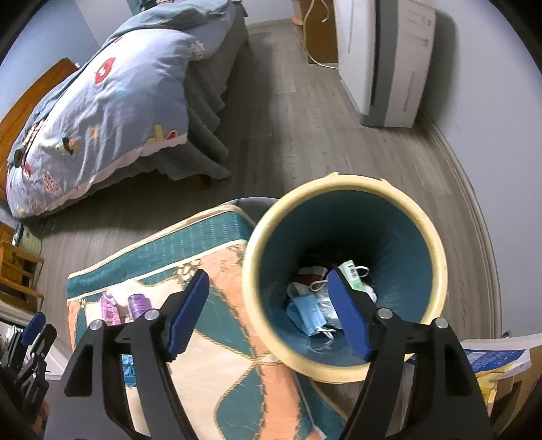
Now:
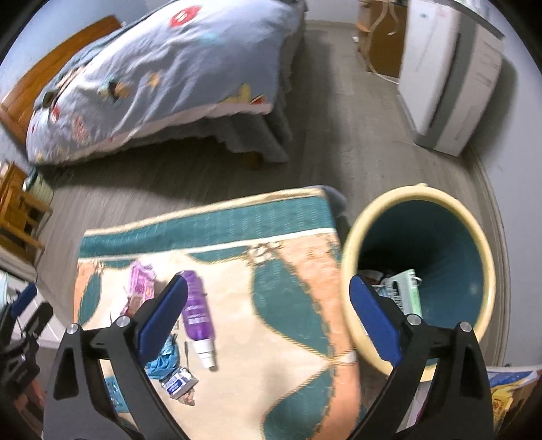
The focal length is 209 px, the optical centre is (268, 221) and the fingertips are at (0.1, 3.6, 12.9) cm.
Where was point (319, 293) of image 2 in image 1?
[234, 300]
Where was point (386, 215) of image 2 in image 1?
[294, 213]
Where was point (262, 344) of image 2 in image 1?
[198, 349]
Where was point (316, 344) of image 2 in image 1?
[239, 346]
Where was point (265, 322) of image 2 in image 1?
[196, 330]
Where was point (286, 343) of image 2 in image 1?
[216, 347]
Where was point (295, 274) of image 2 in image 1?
[213, 286]
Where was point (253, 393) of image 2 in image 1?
[201, 392]
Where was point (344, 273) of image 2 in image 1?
[244, 281]
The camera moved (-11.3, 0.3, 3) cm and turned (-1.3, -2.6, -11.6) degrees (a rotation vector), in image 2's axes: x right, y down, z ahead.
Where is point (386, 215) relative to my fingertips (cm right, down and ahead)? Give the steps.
In image 1: (294, 213)
Lens distortion: too large to triangulate
Estimated depth ≈ 25.0 cm
Right of the camera ≈ 15.9 cm
Down from the camera ≈ -0.9 cm
From the fingertips = (right, down, depth) - fingertips = (15.9, -0.9, 25.0) - (0.1, 3.6, 12.9) = (15.8, -4.5, 12.1) cm
Would the fingertips close on that exact spot? no
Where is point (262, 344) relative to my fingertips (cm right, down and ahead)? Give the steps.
In image 1: (198, 349)
Lens distortion: too large to triangulate
Estimated depth ≈ 21.8 cm
Right of the camera ≈ -0.7 cm
Down from the camera ≈ 14.6 cm
From the fingertips = (right, down, depth) - fingertips = (-0.7, 14.6, 21.8) - (0.1, 3.6, 12.9) = (-0.8, 11.0, 8.9) cm
Would the fingertips close on that exact spot? no
